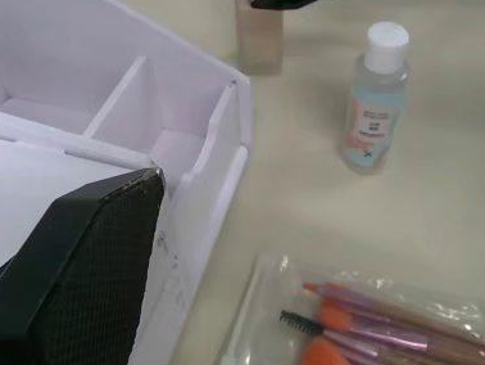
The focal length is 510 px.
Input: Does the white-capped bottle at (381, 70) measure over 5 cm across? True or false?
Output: false
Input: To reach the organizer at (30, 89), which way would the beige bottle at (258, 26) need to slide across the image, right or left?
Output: left
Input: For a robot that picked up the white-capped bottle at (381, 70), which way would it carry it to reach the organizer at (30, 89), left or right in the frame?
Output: left
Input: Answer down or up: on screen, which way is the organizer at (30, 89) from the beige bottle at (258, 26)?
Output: down
